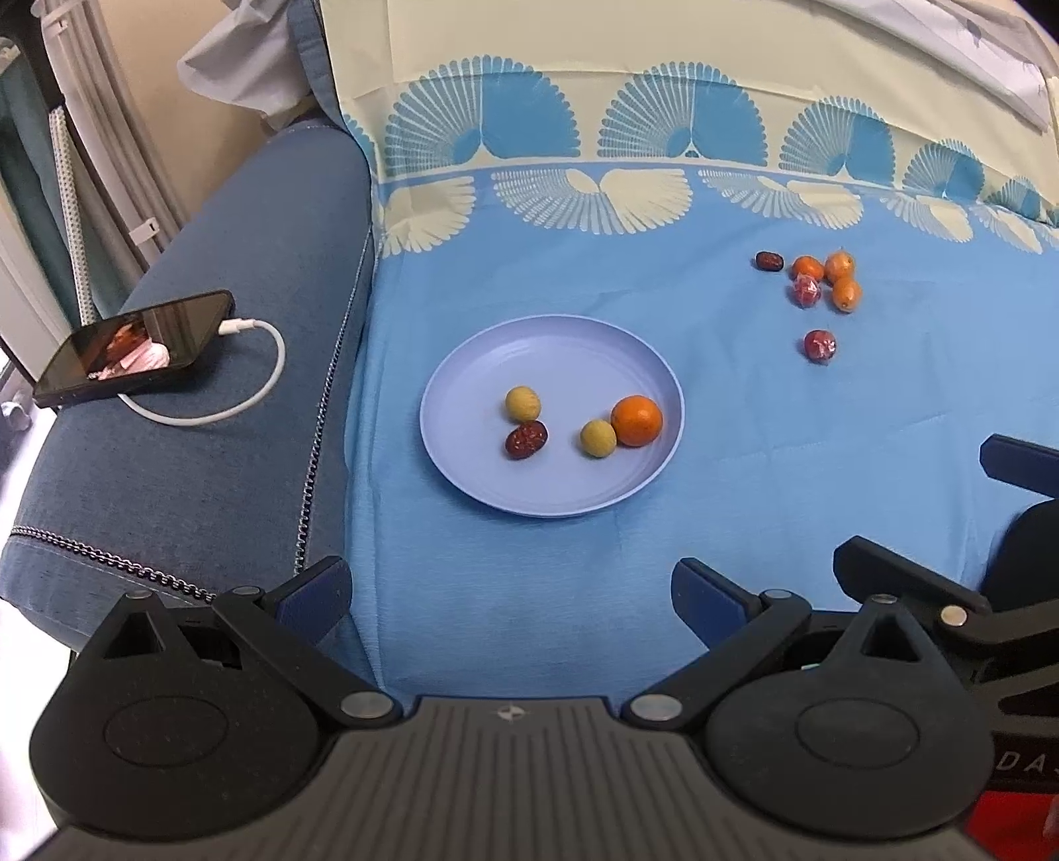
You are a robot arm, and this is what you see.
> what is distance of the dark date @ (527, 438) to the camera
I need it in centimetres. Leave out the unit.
35.6
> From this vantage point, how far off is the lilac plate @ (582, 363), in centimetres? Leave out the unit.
41.2
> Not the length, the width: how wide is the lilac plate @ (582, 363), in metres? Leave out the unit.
0.200
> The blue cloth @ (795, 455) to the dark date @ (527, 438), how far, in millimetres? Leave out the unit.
213
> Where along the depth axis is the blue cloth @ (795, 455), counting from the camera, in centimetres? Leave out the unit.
34.3
